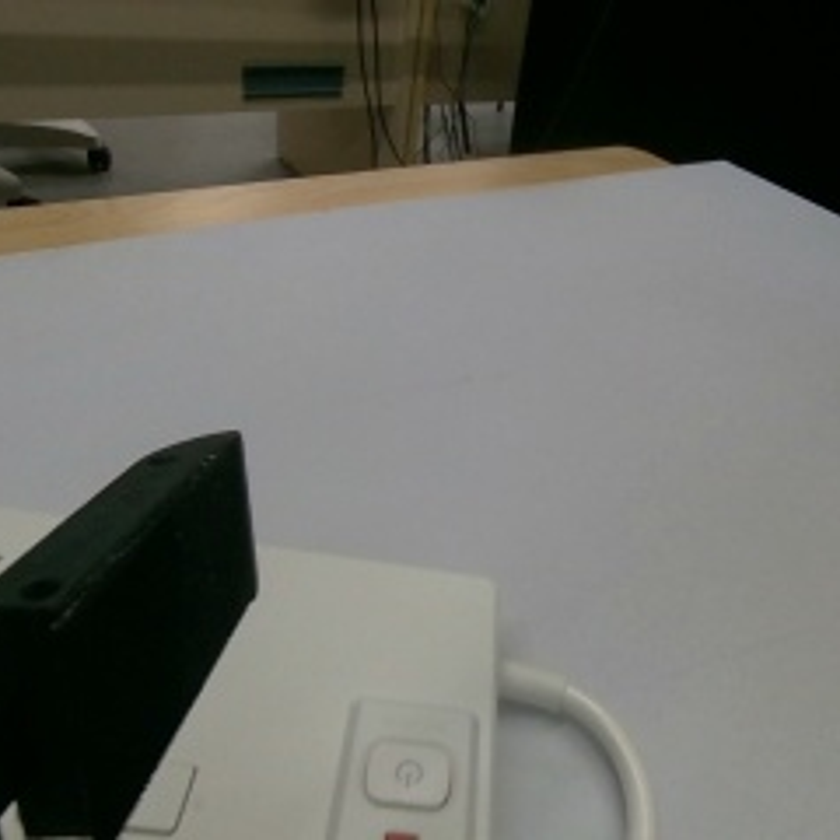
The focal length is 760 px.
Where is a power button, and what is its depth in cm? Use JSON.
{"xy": [407, 768], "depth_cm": 16.3}
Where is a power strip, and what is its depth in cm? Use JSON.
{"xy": [330, 747], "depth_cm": 16.4}
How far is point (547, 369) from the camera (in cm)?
34.7
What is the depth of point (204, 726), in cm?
16.2
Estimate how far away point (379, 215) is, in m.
0.451
